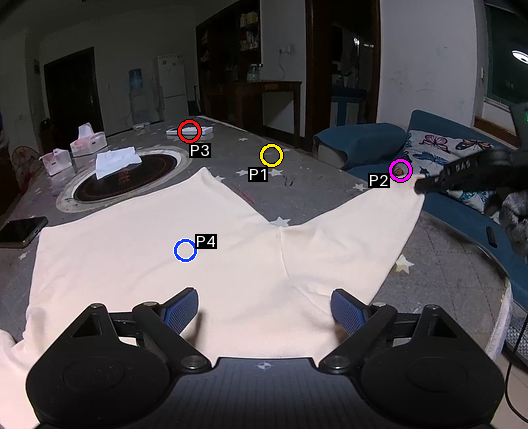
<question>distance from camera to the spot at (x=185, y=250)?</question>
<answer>22.8 cm or so.</answer>
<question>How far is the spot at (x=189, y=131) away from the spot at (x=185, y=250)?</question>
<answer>Close to 53.7 cm.</answer>
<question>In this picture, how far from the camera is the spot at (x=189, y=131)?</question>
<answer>Depth: 64.4 cm.</answer>
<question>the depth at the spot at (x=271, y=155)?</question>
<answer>Depth: 46.4 cm.</answer>
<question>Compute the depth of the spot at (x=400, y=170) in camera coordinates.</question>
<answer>Estimated at 116.6 cm.</answer>
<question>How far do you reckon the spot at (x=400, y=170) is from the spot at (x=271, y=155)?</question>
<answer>Looks like 103.0 cm.</answer>
